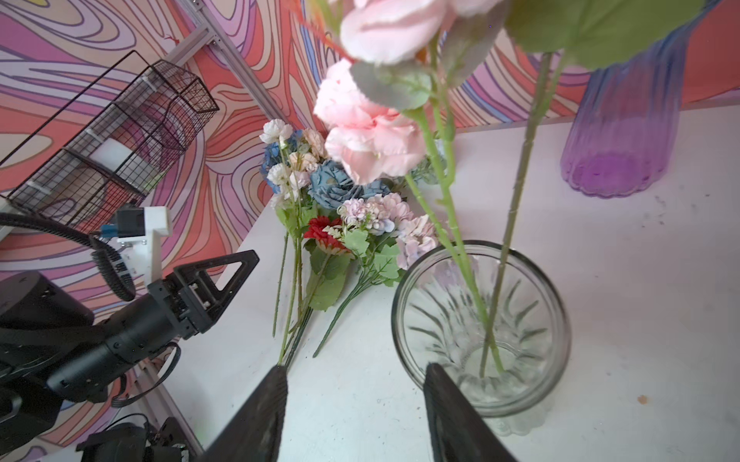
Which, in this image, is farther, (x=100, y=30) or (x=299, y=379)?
(x=100, y=30)

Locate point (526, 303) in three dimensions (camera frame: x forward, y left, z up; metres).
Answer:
(0.157, -0.104, -0.042)

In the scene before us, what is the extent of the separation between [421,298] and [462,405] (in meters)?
0.120

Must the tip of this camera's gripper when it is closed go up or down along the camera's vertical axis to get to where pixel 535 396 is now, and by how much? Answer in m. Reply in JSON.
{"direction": "down", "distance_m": 0.025}

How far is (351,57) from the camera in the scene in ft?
0.294

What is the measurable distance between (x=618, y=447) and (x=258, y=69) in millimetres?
949

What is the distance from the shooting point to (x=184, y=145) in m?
0.576

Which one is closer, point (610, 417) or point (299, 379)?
point (610, 417)

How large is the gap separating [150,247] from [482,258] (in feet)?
1.074

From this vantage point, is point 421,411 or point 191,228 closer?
point 421,411

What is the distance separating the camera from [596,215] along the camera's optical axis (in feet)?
1.136

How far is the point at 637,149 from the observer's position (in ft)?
0.963

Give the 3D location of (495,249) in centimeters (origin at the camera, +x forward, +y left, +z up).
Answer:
(16.9, -9.2, -1.2)

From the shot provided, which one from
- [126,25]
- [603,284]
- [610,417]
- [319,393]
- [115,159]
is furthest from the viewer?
[126,25]

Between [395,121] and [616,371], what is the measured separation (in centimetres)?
33.7

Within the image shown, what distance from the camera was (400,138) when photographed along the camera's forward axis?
0.425 feet

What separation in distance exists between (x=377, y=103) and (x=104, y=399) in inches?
15.43

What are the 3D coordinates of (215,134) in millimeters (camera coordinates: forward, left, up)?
(722, 388, 250)

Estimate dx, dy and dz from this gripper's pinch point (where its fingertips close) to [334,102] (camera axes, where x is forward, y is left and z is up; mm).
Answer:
(37, 9, 111)

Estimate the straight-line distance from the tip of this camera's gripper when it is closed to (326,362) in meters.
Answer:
0.363

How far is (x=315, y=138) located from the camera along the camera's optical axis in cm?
61.1

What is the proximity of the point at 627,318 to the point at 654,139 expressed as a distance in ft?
0.605

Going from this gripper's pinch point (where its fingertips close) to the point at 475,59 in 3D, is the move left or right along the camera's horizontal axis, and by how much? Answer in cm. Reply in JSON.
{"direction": "right", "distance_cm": 4.5}

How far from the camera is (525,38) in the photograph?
0.106m

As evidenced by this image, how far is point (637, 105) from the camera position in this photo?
26.7 cm

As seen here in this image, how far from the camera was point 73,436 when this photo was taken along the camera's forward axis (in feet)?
1.859

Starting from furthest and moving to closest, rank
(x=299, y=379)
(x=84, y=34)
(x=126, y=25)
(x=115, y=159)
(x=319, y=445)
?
(x=126, y=25), (x=84, y=34), (x=115, y=159), (x=299, y=379), (x=319, y=445)
